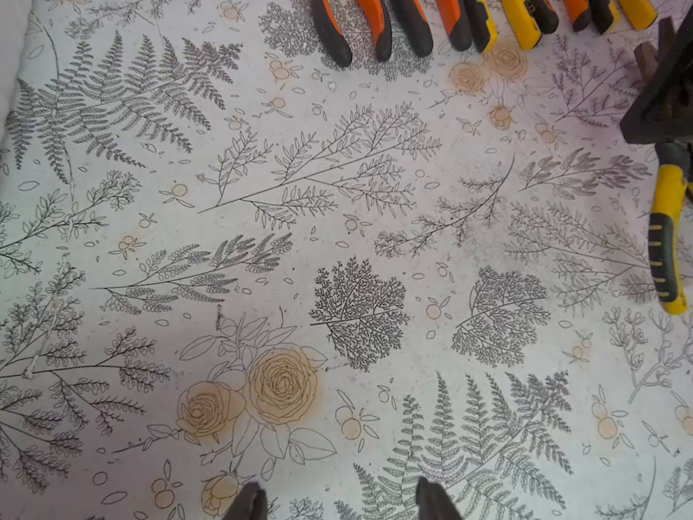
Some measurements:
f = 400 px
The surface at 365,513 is 0.0 cm above the tabletop.
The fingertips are 11.5 cm off the tabletop.
